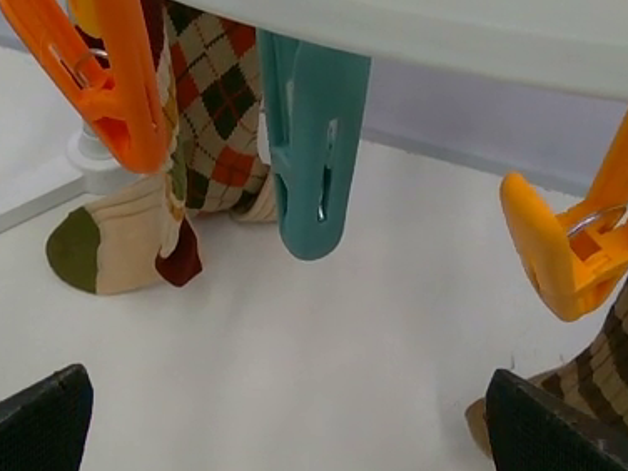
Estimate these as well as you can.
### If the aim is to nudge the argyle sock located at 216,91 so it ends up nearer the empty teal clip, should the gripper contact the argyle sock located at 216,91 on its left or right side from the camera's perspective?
left

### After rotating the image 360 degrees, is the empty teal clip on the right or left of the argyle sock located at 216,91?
right

